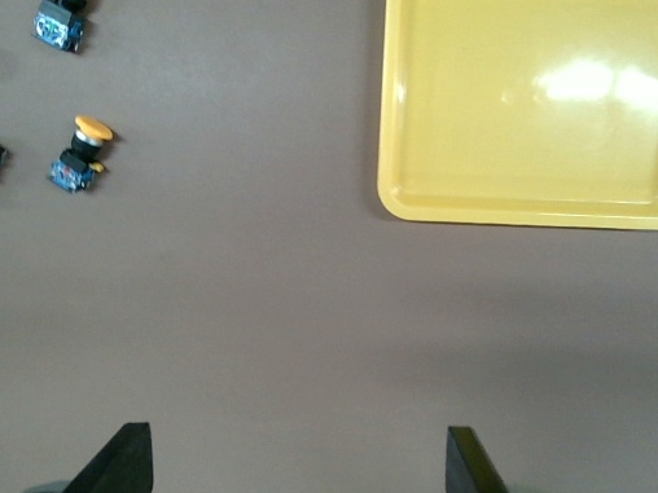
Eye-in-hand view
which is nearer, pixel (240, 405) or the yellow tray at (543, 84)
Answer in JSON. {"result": "yellow tray at (543, 84)"}
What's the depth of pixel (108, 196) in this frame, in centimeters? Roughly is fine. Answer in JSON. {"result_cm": 57}
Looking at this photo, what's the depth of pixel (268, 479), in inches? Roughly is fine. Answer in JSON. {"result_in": 25}
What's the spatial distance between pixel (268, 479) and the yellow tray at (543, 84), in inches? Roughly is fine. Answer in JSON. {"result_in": 22}
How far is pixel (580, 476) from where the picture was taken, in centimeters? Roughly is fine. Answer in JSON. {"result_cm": 60}
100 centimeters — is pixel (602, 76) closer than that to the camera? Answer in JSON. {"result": true}
